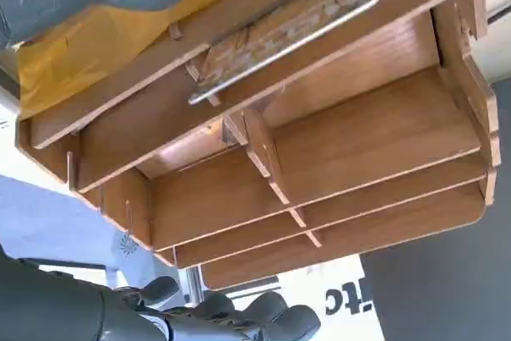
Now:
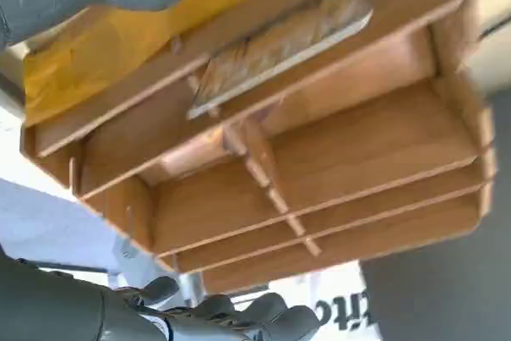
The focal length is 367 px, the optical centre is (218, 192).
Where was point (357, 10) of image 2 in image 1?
out of view
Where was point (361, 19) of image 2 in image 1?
out of view
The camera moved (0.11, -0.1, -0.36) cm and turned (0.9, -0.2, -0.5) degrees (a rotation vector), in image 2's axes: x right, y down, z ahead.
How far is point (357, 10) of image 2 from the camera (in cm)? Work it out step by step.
Match in image 1: out of view, so can't triangulate
Depth by eye ≈ 9.2 cm
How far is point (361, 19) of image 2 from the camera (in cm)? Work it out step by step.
Match in image 1: out of view, so can't triangulate
Depth by eye ≈ 8.6 cm
